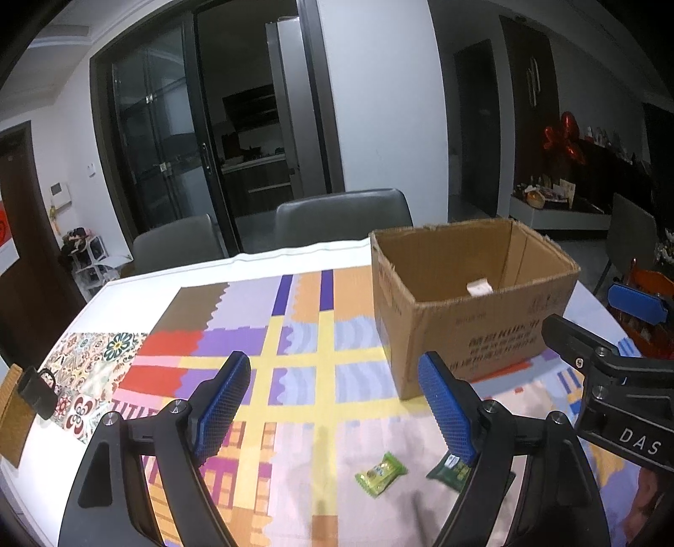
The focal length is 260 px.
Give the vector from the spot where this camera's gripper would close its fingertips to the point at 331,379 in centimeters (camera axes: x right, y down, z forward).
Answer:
(-0.3, 8.8, 19.4)

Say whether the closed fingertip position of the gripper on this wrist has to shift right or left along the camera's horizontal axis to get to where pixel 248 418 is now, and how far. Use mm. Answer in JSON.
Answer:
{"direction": "left", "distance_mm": 107}

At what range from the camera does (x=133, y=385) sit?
0.332 metres

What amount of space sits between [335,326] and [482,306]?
25.1 cm

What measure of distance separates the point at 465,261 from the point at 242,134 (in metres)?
3.754

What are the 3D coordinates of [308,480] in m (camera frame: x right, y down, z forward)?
(-0.027, 0.204, 0.214)

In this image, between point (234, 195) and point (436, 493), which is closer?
point (436, 493)

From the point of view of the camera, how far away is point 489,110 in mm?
1968

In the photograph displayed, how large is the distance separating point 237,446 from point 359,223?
0.589m

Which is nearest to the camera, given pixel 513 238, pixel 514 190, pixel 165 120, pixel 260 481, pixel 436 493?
pixel 436 493

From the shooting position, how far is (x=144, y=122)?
3.544 feet

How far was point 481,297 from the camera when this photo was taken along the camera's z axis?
194mm

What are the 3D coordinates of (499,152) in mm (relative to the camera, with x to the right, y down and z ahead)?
(1752, -1406, 2054)

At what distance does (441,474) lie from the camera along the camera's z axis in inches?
7.42

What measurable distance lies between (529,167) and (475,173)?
0.956 meters

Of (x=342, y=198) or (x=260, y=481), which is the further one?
(x=342, y=198)

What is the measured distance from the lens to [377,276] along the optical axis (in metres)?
0.299

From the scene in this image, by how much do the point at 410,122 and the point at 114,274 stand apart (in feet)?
6.942

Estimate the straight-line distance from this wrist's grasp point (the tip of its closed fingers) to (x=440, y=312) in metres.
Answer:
0.110

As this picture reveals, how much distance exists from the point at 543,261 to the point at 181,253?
94.2 centimetres

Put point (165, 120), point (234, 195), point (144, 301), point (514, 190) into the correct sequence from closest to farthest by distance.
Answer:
1. point (144, 301)
2. point (165, 120)
3. point (514, 190)
4. point (234, 195)

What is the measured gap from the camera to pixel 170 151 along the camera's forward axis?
4.021ft

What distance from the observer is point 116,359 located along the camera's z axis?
385mm

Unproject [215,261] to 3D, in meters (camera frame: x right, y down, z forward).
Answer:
(-0.339, -0.069, 0.690)

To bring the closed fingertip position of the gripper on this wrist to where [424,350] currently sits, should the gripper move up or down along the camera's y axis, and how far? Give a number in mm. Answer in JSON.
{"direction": "down", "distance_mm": 25}

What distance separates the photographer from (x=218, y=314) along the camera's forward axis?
47.5 cm
